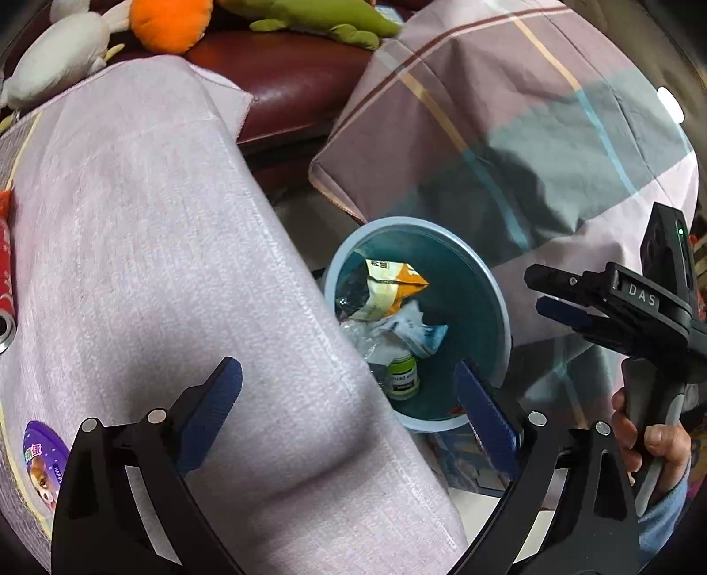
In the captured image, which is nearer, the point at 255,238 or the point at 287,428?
the point at 287,428

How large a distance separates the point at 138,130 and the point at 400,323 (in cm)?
37.3

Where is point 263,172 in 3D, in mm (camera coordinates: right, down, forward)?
(-185, -256, 545)

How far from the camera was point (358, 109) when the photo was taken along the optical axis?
0.314 meters

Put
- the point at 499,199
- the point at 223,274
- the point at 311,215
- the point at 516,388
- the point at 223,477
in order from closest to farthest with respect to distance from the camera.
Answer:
the point at 223,477
the point at 223,274
the point at 499,199
the point at 516,388
the point at 311,215

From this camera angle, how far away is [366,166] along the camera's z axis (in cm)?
36.6

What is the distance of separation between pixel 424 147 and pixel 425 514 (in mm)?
395

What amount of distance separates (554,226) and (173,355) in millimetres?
388

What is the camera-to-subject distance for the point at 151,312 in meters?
0.123

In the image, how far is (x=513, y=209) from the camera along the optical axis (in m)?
0.288

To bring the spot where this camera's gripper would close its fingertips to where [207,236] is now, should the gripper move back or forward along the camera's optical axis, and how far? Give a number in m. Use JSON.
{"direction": "forward", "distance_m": 0.022}

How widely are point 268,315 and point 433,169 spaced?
304 millimetres

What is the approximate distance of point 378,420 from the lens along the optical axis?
14.6cm

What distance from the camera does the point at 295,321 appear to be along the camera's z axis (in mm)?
151

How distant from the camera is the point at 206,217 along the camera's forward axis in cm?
15.7

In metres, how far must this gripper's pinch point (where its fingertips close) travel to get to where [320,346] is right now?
0.024

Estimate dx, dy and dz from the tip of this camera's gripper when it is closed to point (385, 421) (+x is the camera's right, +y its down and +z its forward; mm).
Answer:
(23, 45, 17)

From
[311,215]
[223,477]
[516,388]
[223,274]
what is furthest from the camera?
[311,215]

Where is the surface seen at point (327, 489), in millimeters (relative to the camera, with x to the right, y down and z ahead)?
(-10, 109, 117)

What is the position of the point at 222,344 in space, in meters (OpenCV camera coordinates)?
(-0.066, 0.030, 0.132)

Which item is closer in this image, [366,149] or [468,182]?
[468,182]

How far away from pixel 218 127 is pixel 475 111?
0.928 ft

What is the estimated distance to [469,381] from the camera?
9.2 cm

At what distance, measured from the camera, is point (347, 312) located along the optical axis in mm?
384

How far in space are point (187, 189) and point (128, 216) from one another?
0.157 ft

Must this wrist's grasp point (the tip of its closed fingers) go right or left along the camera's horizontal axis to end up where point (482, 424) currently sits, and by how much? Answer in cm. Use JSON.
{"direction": "right", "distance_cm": 4.8}

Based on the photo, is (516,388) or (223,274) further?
(516,388)
